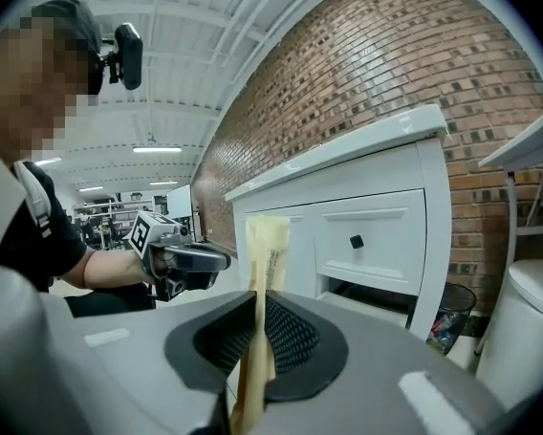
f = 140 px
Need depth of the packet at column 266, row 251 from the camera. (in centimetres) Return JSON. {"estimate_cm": 12.7}
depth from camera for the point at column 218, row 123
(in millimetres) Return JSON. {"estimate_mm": 2531}
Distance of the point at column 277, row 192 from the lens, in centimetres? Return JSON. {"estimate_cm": 57.3}
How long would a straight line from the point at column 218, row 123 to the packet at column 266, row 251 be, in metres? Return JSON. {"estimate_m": 3.274}
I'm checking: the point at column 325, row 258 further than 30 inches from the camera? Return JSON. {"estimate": false}
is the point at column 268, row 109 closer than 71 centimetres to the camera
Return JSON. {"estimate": false}
